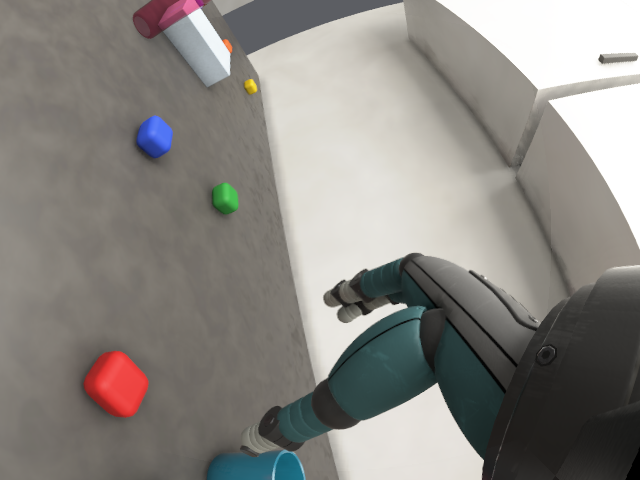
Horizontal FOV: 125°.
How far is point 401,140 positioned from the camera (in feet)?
3.102

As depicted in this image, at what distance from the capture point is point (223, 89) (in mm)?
760

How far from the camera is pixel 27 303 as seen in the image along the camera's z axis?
0.490ft

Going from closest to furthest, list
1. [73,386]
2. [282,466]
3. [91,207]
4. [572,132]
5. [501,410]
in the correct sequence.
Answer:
[501,410] → [73,386] → [91,207] → [282,466] → [572,132]

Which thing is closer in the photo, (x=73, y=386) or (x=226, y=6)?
(x=73, y=386)

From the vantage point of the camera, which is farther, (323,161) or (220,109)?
(323,161)

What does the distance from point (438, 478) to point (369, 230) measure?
745 mm

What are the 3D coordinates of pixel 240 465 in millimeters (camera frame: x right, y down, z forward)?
(-91, 258, 259)

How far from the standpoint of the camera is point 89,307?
21.5 cm

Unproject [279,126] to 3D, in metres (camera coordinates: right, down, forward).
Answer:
(-0.166, -0.466, 1.141)

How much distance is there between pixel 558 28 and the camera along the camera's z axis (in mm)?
538

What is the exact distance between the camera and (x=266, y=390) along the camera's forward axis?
48.0cm

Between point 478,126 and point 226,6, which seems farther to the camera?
point 226,6

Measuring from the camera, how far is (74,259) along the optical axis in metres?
0.212

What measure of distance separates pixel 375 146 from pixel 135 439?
0.995 meters

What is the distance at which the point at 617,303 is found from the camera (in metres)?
0.027

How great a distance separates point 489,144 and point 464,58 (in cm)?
30.4

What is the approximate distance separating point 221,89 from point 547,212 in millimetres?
990

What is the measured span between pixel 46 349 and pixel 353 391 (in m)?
0.249

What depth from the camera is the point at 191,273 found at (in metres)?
0.401

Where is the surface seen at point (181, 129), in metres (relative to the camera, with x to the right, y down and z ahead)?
(-0.258, -0.206, 0.481)

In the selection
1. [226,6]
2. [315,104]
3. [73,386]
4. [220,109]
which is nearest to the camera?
[73,386]

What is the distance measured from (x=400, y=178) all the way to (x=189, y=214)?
66.7 centimetres
